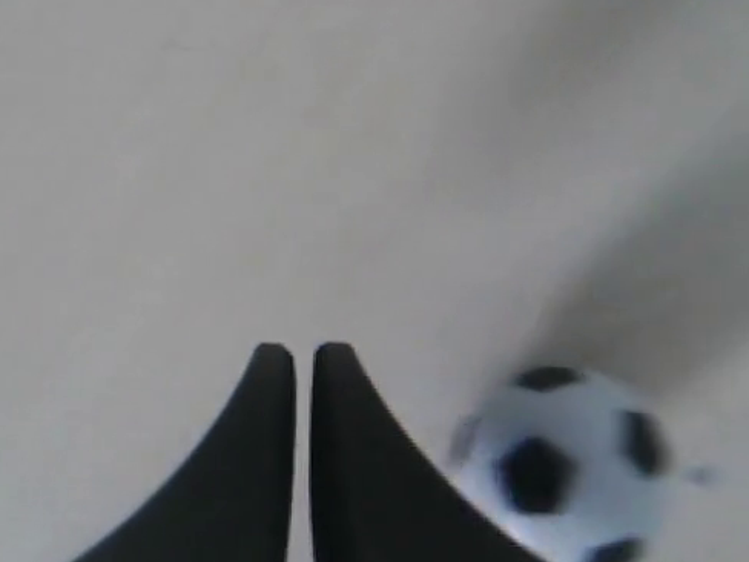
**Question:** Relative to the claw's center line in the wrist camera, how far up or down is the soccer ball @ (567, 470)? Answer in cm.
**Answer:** down: 0.6cm

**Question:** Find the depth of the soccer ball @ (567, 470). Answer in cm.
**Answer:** 11.4cm

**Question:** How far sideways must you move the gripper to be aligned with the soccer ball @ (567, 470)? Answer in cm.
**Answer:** right: 3.9cm

